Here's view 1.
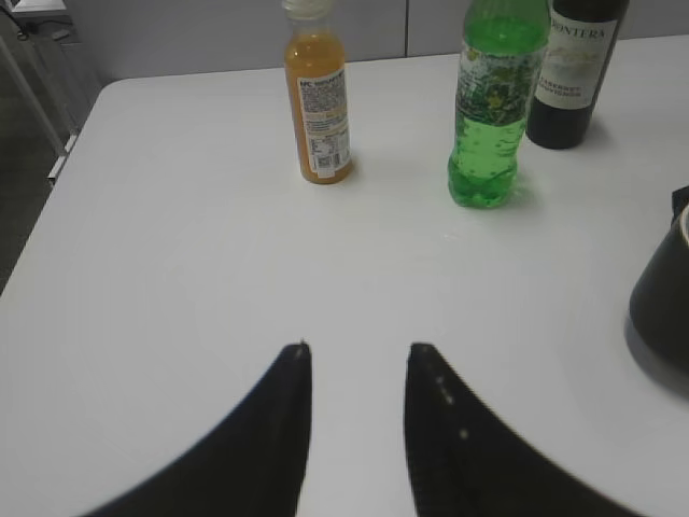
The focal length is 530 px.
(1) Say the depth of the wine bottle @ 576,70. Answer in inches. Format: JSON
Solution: {"result_in": 18.9}
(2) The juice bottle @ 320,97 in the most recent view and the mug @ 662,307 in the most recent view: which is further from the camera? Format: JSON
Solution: {"result": "juice bottle"}
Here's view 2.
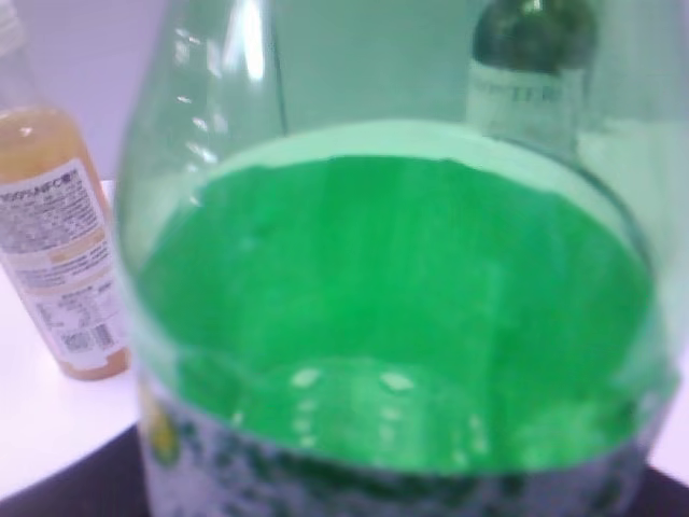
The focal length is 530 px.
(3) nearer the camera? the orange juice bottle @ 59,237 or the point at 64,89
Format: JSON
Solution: {"result": "orange juice bottle @ 59,237"}
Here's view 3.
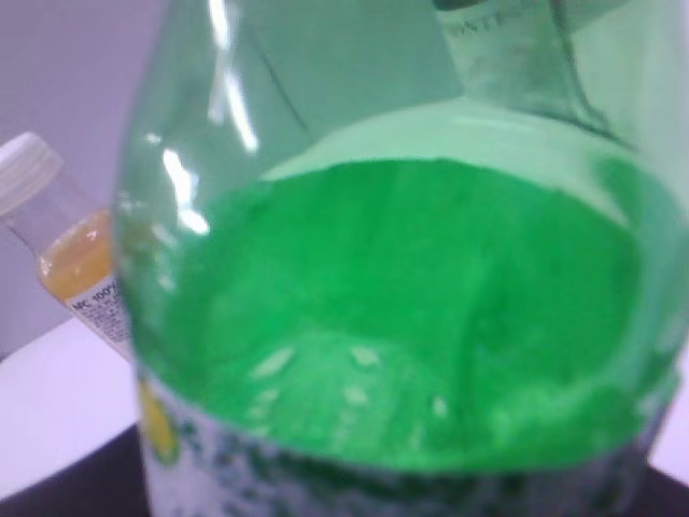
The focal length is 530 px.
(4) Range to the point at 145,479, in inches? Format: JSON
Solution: {"result_in": 2.7}
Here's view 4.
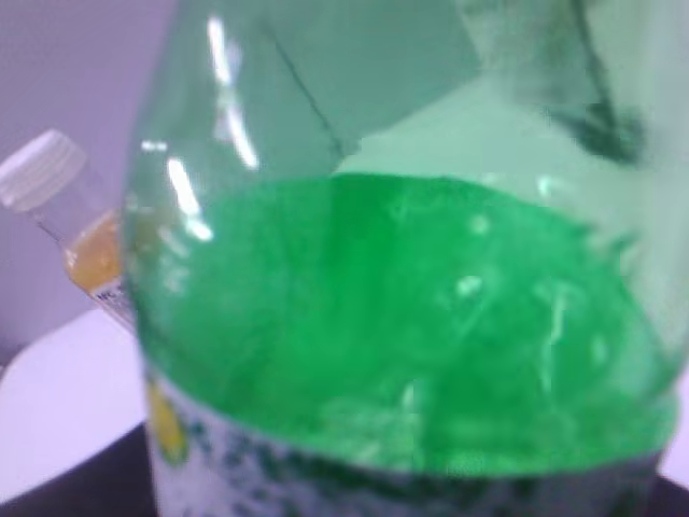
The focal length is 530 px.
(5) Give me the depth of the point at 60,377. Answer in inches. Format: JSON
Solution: {"result_in": 15.4}
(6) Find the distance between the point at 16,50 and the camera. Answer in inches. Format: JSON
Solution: {"result_in": 16.0}
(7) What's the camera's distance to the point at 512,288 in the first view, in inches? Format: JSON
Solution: {"result_in": 17.0}
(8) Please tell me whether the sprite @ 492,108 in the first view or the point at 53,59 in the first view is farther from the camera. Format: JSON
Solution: {"result": "point at 53,59 in the first view"}
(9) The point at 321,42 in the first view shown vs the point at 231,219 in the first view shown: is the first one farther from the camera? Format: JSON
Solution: {"result": false}
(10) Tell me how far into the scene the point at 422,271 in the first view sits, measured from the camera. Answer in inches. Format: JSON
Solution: {"result_in": 17.6}
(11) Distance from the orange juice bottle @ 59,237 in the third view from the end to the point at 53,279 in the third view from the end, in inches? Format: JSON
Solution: {"result_in": 0.8}
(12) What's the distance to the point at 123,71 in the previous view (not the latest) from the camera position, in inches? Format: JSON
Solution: {"result_in": 16.7}
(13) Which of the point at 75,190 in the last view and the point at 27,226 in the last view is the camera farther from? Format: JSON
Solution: {"result": "point at 27,226 in the last view"}
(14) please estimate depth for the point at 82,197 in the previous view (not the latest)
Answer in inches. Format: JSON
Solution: {"result_in": 9.9}
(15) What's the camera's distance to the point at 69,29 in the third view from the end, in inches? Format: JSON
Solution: {"result_in": 15.5}
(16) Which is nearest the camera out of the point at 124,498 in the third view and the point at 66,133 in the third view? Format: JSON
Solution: {"result": "point at 124,498 in the third view"}
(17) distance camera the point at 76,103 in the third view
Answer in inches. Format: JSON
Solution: {"result_in": 16.9}
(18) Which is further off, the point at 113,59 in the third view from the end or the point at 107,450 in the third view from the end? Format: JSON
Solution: {"result": "point at 113,59 in the third view from the end"}
